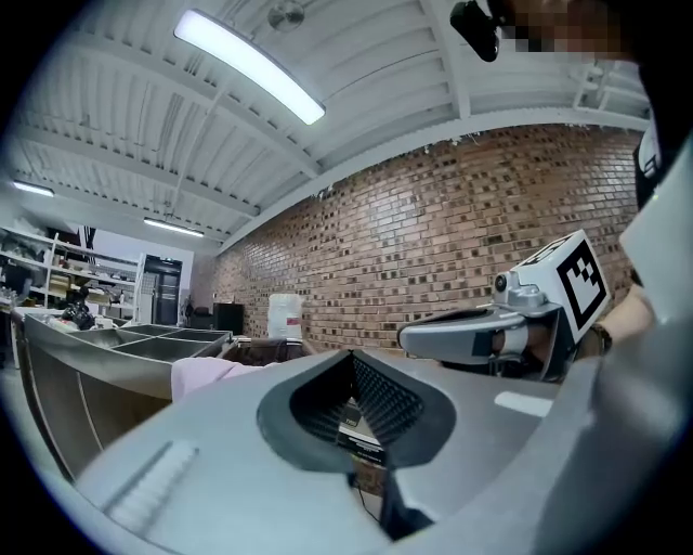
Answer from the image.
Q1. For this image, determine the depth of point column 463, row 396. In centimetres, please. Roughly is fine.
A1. The camera is 5 centimetres from point column 463, row 396.

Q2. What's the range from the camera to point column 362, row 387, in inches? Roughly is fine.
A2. It's roughly 4 inches from the lens.

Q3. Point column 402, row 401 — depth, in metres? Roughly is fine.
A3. Looks like 0.06 metres.

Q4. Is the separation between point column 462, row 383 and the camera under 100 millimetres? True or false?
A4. true

